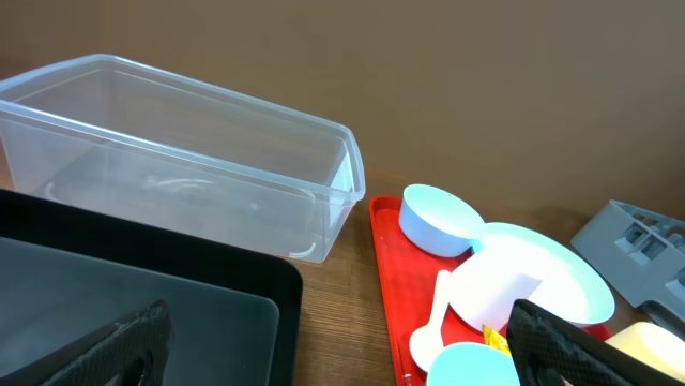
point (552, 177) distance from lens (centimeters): 66.9
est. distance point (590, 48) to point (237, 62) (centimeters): 56.0
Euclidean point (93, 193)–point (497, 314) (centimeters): 39.7
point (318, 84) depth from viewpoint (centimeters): 56.2
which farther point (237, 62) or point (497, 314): point (237, 62)
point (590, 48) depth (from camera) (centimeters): 54.8
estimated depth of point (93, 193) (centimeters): 30.6
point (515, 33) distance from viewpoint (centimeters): 53.2
